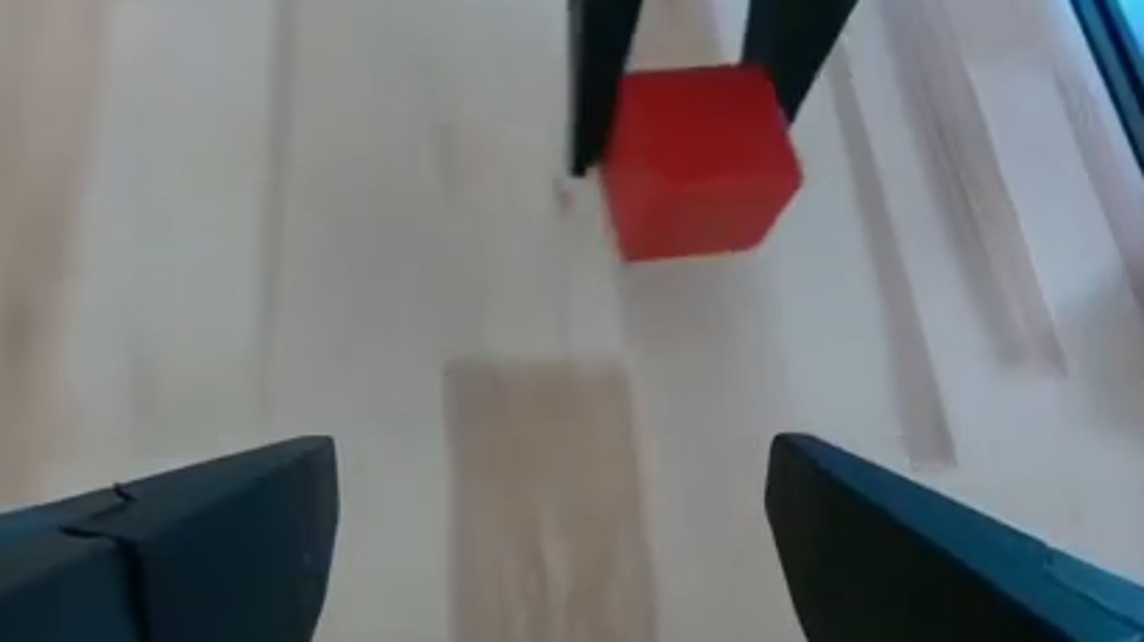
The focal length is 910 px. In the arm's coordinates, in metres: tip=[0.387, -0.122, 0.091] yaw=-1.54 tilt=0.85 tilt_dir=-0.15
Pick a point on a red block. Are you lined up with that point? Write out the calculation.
Red block: at (701, 174)
Spot straight below the gripper: (431, 615)
Gap right in the picture ≈ 0.043 m
Gap up in the picture ≈ 0.077 m
Picture right, in the arm's axes = (cos(yaw), sin(yaw)) = (cos(-1.54), sin(-1.54)) = (0.031, -1.000)
Picture up, in the arm's axes = (-sin(yaw), cos(yaw)) = (1.000, 0.031)
Move = gap right * picture right + gap up * picture up = 0.043 * (0.031, -1.000) + 0.077 * (1.000, 0.031) = (0.078, -0.041) m
New position = tip + move = (0.387, -0.122) + (0.078, -0.041) = (0.465, -0.163) m
Length of the move = sqrt(0.078^2 + (-0.041)^2) = 0.088 m
Lined up (within 0.02 m)? 0.088 >= 0.02, so no
